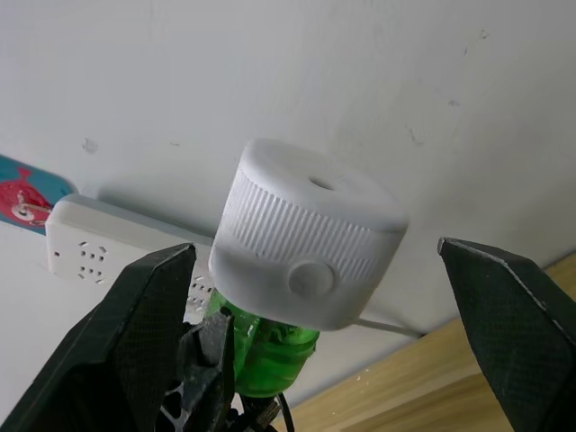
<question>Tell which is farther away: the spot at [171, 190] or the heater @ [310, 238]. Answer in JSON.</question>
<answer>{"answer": "spot at [171, 190]"}</answer>
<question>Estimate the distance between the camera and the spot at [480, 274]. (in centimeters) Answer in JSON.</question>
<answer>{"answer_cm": 8.4}</answer>
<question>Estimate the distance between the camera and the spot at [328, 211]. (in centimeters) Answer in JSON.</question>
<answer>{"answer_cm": 8.4}</answer>
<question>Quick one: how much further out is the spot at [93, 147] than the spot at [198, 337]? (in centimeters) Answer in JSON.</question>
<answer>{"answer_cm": 13.2}</answer>
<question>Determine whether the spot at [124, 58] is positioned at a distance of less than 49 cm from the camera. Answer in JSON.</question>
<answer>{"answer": true}</answer>
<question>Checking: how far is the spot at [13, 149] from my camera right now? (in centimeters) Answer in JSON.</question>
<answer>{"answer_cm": 25.1}</answer>
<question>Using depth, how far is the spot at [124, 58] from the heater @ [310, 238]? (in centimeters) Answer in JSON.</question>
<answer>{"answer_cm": 17.9}</answer>
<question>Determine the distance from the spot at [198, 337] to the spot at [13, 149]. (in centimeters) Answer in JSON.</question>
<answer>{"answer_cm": 23.4}</answer>
